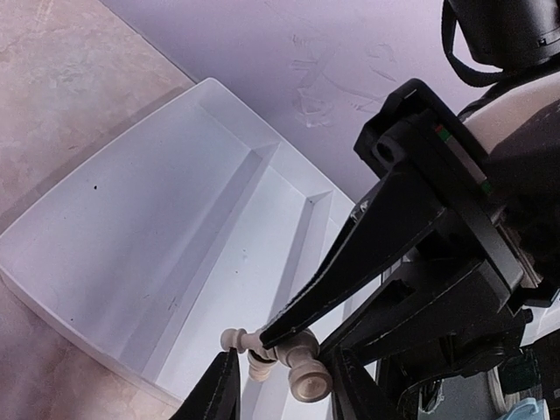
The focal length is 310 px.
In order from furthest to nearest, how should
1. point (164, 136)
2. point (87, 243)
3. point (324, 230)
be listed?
point (324, 230)
point (164, 136)
point (87, 243)

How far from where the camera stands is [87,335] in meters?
0.14

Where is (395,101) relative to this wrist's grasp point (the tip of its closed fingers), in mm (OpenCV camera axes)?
(38, -88, 2)

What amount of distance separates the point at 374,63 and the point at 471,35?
26.3cm

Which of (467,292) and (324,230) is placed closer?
(467,292)

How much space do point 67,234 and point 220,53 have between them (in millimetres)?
330

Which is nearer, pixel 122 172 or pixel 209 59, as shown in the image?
pixel 122 172

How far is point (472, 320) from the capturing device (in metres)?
0.08

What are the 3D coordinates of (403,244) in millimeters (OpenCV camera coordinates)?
(37, 10, 87)

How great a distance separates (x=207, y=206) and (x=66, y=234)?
0.389ft

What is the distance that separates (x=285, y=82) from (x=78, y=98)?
266 millimetres

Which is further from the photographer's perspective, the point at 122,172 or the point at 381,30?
the point at 381,30

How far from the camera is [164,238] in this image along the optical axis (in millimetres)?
209

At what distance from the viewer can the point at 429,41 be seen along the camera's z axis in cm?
31.1

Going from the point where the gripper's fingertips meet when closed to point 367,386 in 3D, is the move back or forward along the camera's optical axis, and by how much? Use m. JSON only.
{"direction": "back", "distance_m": 0.027}

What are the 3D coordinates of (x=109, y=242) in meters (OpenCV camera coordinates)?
(-0.111, 0.021, 0.179)

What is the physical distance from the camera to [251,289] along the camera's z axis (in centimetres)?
23.6

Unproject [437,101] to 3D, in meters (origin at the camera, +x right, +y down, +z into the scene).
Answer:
(0.052, -0.036, 0.089)

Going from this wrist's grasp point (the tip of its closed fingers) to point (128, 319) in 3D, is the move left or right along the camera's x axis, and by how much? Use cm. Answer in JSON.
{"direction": "left", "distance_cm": 9.3}

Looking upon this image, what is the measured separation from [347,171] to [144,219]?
317 millimetres

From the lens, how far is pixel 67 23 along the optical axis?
0.794ft

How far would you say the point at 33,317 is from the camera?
124 mm

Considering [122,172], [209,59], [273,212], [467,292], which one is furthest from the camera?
[209,59]

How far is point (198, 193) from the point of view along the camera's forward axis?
0.826 feet

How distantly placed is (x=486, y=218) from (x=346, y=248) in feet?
0.15

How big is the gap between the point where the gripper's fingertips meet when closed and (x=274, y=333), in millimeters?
12

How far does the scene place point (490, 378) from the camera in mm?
456
